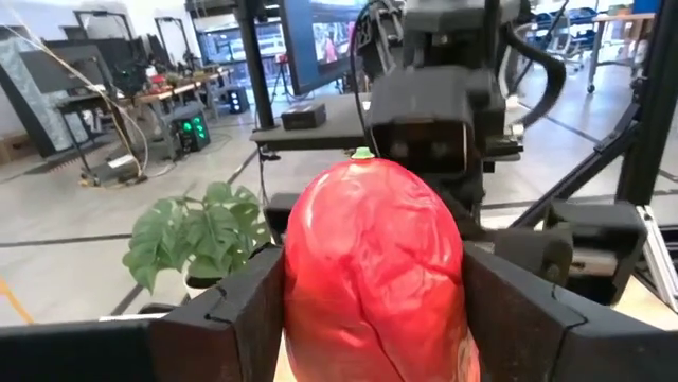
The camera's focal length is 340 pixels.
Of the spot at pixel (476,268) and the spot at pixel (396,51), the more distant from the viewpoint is the spot at pixel (396,51).
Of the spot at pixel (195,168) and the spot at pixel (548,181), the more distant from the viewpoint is the spot at pixel (195,168).
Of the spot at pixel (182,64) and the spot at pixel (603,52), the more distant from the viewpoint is the spot at pixel (182,64).
